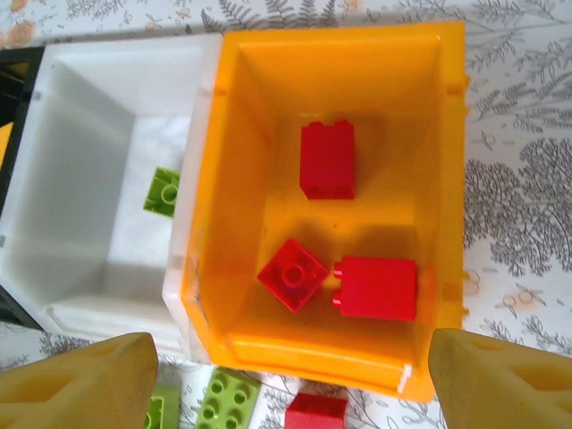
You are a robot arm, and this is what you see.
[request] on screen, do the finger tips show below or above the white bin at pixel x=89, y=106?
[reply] Below.
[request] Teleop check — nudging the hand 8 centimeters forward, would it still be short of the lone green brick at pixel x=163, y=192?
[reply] Yes.
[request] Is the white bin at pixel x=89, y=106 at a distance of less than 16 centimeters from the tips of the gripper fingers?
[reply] No.
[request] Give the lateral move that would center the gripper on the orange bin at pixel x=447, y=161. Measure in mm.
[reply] Right: 67 millimeters.
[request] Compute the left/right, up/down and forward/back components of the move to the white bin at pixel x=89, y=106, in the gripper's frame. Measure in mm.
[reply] Left: 137 millimeters, up: 38 millimeters, forward: 179 millimeters.
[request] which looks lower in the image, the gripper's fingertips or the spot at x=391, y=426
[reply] The spot at x=391, y=426.
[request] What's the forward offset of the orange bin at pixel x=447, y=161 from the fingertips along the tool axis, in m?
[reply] 0.073 meters.
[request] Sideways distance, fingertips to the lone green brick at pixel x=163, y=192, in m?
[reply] Left: 0.086 meters.
